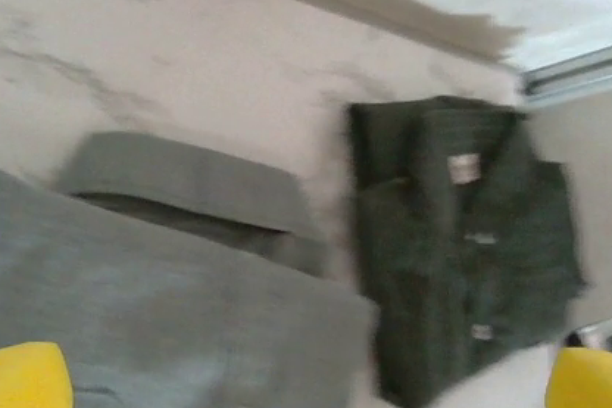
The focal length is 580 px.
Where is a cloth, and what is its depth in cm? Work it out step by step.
Position in the image: (467, 236)
Edge pixels: (441, 98), (486, 365)
Size in pixels = √((486 - 441)² + (365 - 98)²) = 271 px
Real size ≈ 22.2 cm
Distance from the camera = focal length × real size / size in pixels = 580 × 22.2 / 271 = 47.5 cm
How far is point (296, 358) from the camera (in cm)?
29.0
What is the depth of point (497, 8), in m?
0.49
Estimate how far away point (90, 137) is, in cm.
27.8
